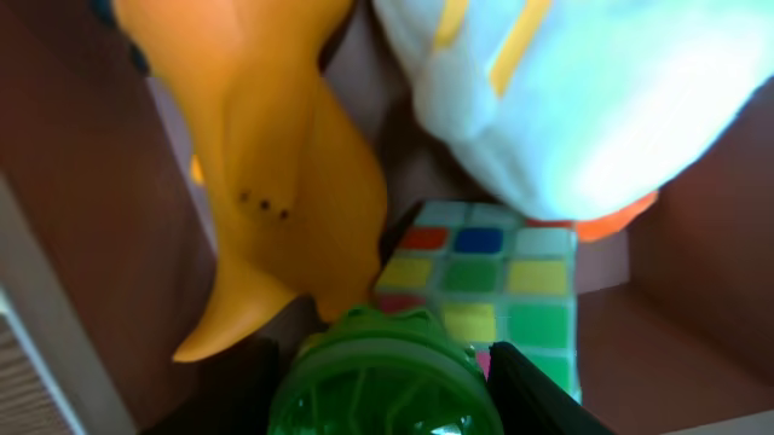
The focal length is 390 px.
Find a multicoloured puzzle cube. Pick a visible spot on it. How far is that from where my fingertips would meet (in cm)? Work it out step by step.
Where the fingertips would meet: pixel (385, 358), depth ≈ 9.5 cm
Multicoloured puzzle cube: pixel (479, 266), depth ≈ 12.2 cm
Ahead = object depth − fingertip depth = 12.2 − 9.5 = 2.7 cm
Right of the fingertips ≈ 2.9 cm
Down from the fingertips ≈ -1.9 cm
Total distance = √(ahead² + right² + down²) = √(2.7² + 2.9² + (-1.9)²) = 4.4 cm
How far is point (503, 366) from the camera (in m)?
0.083
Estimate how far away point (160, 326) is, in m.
0.126
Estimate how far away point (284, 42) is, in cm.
9.6
